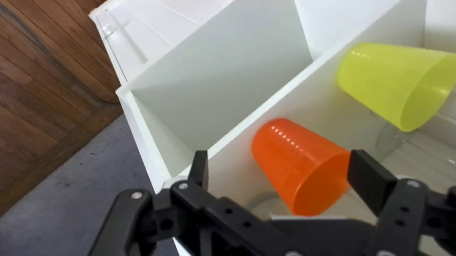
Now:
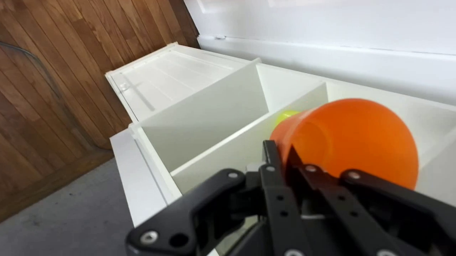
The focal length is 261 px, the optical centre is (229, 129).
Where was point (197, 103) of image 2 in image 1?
[204, 44]
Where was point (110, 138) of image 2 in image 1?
[116, 90]
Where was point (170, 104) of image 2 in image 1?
[165, 51]
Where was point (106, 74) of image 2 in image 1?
[90, 14]
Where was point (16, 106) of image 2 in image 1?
[1, 70]
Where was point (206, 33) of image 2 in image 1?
out of view
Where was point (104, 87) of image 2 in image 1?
[93, 30]
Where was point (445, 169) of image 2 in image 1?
out of view
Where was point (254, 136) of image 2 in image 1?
[305, 99]
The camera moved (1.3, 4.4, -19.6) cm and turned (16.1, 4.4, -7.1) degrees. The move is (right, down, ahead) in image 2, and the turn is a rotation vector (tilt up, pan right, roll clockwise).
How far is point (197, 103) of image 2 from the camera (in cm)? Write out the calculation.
Match in image 1: (204, 44)
Lens distortion: small
Without the rotation = (204, 44) rotated by (-16.1, -4.4, 7.1) degrees = (191, 116)
Parallax in y = 116 − 103 = 13 px
Pixels from centre = 116 − 129 = -13 px
Depth = (focal length × move down − pixels from centre × move ahead) ÷ parallax = (261 × 4.4 − (-13) × (-19.6)) ÷ 13 = (1148.4 − 254.8) ÷ 13 = 893.6 ÷ 13 = 68.7 cm
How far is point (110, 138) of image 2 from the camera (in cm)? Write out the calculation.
Match in image 1: (116, 90)
Lens distortion: small
Without the rotation = (116, 90) rotated by (-16.1, -4.4, 7.1) degrees = (94, 148)
Parallax in x = 94 − 110 = -16 px
Pixels from centre = 94 − 229 = -135 px
Depth = (focal length × move right − pixels from centre × move ahead) ÷ parallax = (261 × 1.3 − (-135) × (-19.6)) ÷ (-16) = (339.3 − 2646) ÷ (-16) = -2306.7 ÷ (-16) = 144.2 cm
